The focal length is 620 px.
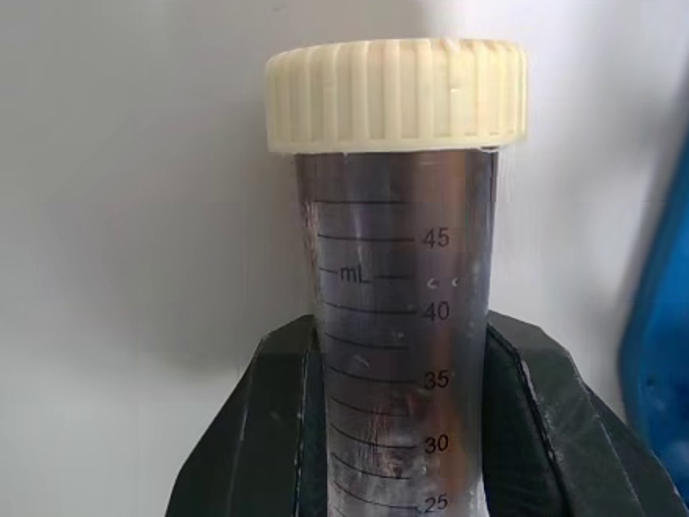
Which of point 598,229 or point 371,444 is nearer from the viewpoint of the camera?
point 371,444

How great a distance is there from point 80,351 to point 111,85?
43 millimetres

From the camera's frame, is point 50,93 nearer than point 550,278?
Yes

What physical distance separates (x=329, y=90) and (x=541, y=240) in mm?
58

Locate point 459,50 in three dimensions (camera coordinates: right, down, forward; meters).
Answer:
(0.013, -0.023, 0.070)

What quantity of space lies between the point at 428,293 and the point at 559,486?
0.089 ft

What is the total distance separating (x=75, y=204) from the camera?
9.4 cm

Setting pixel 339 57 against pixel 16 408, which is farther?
pixel 16 408

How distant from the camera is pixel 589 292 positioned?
119mm

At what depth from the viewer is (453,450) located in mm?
86

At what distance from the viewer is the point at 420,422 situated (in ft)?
0.272

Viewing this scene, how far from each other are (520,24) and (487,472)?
71mm

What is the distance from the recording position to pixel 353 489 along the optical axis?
89 millimetres

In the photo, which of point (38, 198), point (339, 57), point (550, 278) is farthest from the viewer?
point (550, 278)

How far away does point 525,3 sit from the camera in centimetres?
10.0

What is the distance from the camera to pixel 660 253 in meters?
0.117

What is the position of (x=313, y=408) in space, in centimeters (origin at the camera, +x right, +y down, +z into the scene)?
(-0.4, 1.9, 7.9)

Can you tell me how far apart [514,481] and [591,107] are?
0.221ft

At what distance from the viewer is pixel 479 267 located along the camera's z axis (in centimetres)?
8.1

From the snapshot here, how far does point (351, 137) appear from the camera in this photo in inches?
2.82

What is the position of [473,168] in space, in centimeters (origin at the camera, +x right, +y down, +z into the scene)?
(1.6, -1.1, 7.6)

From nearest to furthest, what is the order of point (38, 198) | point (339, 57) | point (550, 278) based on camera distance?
point (339, 57), point (38, 198), point (550, 278)
